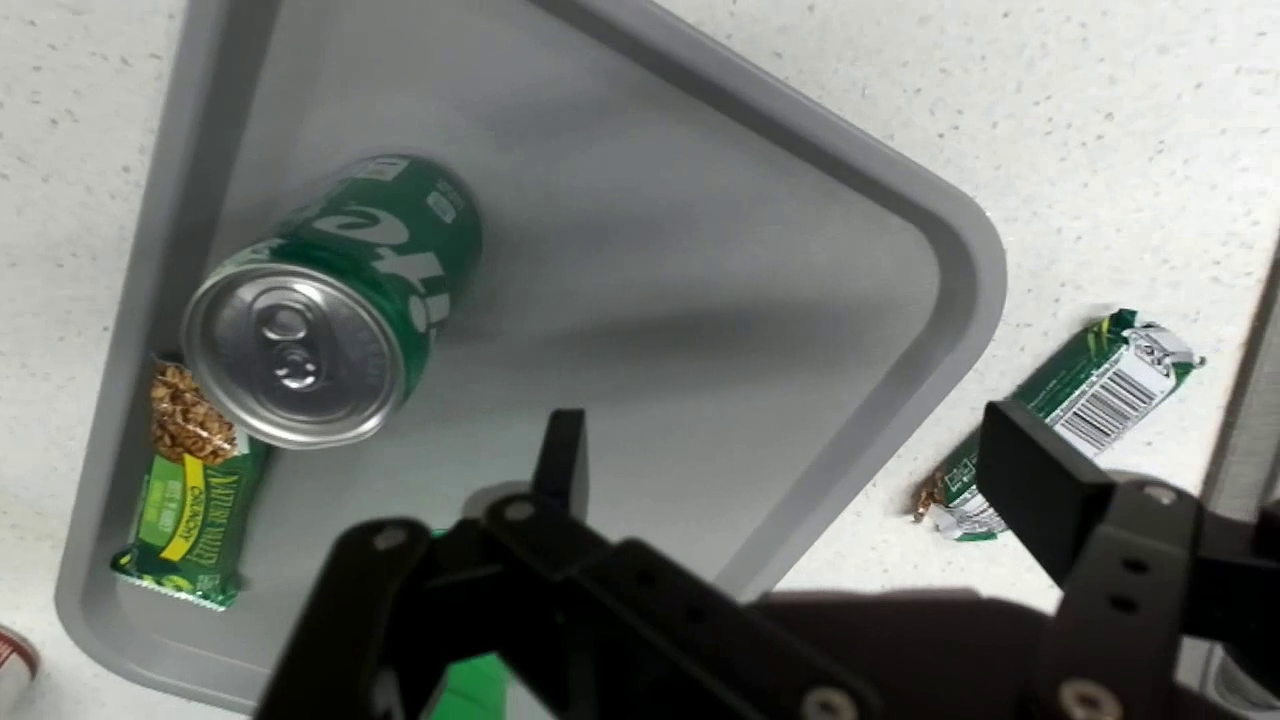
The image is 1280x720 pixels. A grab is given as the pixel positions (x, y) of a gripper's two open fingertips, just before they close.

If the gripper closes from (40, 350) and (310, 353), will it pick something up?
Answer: No

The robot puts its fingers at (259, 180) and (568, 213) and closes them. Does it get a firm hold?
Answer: No

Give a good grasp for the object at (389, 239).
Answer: [[207, 224], [451, 383]]

